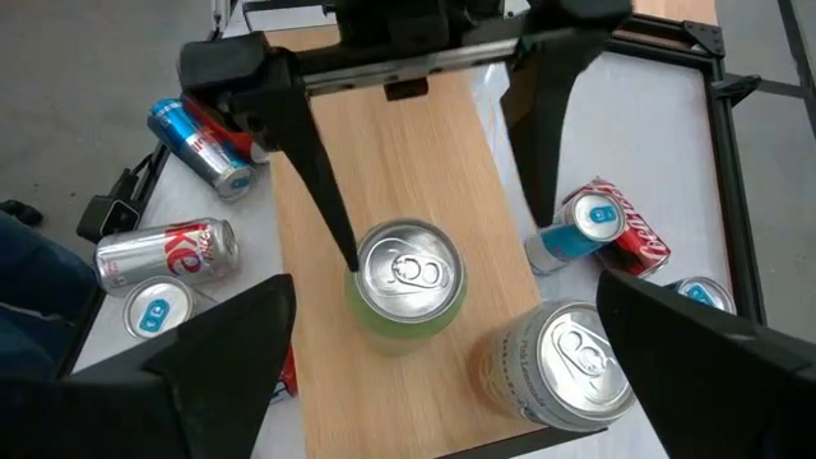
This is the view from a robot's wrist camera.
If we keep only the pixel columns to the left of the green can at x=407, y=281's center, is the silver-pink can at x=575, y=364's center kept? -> No.
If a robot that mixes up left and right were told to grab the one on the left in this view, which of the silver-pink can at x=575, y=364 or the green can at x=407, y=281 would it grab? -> The silver-pink can.
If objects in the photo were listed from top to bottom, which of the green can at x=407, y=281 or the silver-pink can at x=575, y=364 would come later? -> The silver-pink can.
